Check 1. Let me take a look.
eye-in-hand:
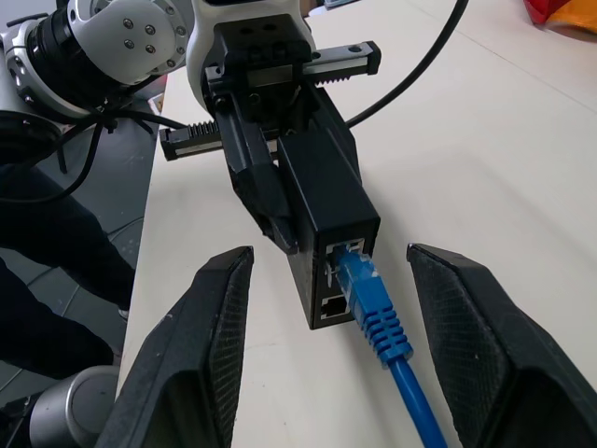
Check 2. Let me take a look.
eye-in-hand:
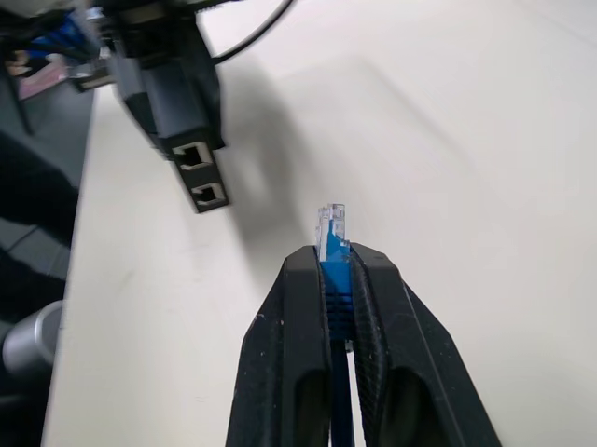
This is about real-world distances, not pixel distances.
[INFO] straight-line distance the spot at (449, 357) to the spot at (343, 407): 25 millimeters
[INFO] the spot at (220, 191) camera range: 167 millimeters
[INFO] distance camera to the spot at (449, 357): 62 millimeters
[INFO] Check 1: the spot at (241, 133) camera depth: 133 millimeters
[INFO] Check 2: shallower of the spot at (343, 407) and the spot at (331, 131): the spot at (343, 407)
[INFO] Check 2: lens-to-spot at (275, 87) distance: 302 millimeters
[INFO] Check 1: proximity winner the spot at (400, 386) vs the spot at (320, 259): the spot at (400, 386)
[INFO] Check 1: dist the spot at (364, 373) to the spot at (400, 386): 116 millimeters
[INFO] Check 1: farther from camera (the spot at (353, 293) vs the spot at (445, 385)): the spot at (353, 293)
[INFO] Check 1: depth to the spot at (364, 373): 193 millimeters
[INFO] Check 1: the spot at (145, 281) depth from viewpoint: 267 millimeters
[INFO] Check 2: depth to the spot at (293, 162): 251 millimeters
